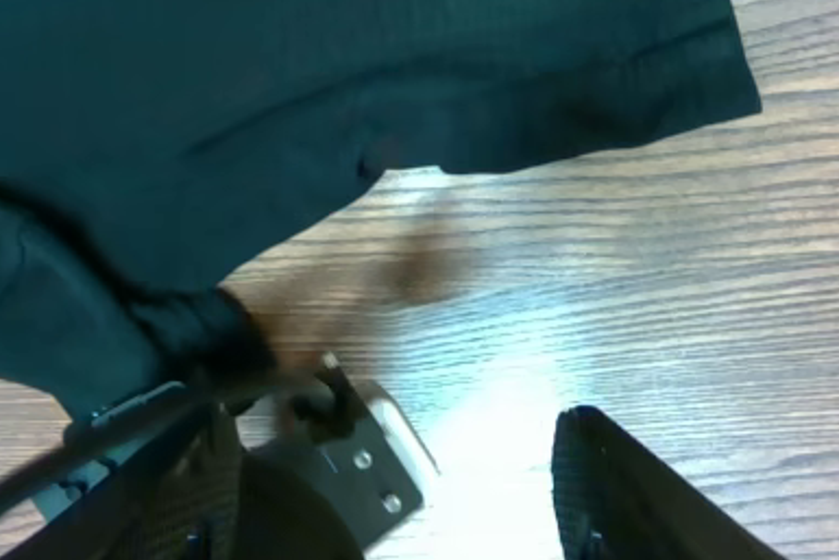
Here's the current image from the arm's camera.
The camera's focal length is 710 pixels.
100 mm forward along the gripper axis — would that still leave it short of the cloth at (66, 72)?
Yes.

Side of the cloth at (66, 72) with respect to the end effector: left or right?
Left.

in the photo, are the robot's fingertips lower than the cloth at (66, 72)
Yes.

